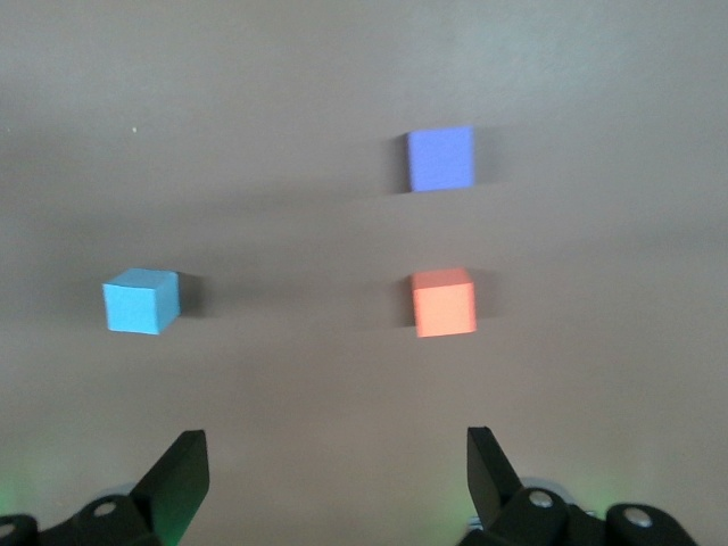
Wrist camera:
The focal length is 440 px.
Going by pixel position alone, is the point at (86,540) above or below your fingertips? In the photo, the point at (86,540) is below the fingertips.
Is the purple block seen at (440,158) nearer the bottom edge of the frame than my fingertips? No.
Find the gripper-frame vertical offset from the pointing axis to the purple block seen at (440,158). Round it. It's 14 centimetres up.
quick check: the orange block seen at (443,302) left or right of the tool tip right
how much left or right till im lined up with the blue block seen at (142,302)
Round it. Just about 25 centimetres to the left.
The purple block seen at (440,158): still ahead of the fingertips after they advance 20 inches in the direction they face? No
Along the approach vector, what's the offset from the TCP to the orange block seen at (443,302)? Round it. About 33 centimetres, forward only.
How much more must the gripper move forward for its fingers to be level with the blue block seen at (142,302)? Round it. That'd be 35 centimetres.
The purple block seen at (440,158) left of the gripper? No
